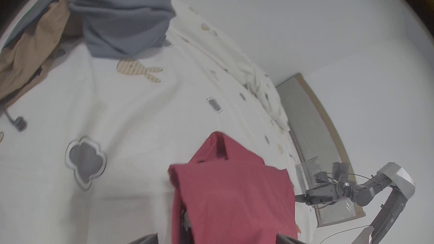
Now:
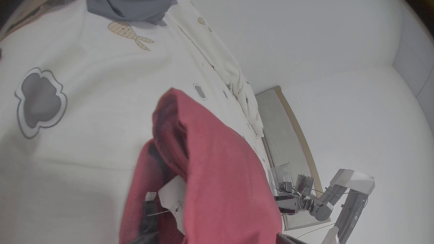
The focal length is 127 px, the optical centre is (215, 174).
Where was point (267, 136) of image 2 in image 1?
[294, 127]
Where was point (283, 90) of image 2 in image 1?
[305, 77]
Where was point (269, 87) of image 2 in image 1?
[290, 75]
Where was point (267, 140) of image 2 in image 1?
[295, 132]
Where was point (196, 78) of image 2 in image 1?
[209, 91]
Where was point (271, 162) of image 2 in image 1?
[301, 155]
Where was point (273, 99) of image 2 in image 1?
[296, 89]
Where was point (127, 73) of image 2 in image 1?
[146, 114]
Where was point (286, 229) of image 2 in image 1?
[319, 225]
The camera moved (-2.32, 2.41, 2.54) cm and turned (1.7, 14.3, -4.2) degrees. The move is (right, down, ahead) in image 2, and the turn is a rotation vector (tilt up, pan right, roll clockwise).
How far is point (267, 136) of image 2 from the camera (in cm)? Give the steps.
In image 1: (294, 127)
Lens distortion: too large to triangulate
Depth ≈ 117.8 cm
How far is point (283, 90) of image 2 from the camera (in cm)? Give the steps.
In image 1: (305, 77)
Lens distortion: too large to triangulate
Depth ≈ 125.9 cm
